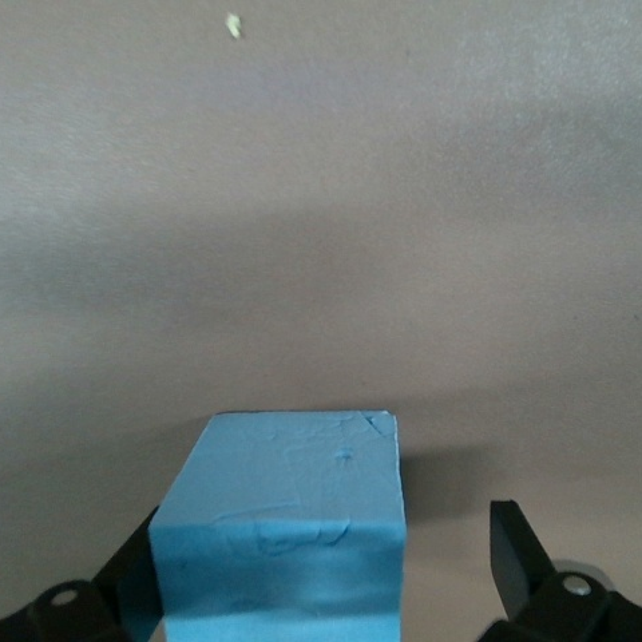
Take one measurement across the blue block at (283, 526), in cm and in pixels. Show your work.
Real size ~ 5.9 cm
Edge pixels: (150, 526), (404, 526)
Size in pixels = 404 - 150 = 254 px
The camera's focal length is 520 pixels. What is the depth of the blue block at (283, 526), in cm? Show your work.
Distance = focal length * real size / size in pixels = 520 * 5.9 / 254 = 12.1 cm
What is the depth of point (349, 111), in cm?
15.2
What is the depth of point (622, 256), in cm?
16.7
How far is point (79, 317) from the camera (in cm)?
16.8
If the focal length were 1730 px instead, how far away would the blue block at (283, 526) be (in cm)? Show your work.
Distance = focal length * real size / size in pixels = 1730 * 5.9 / 254 = 40.2 cm
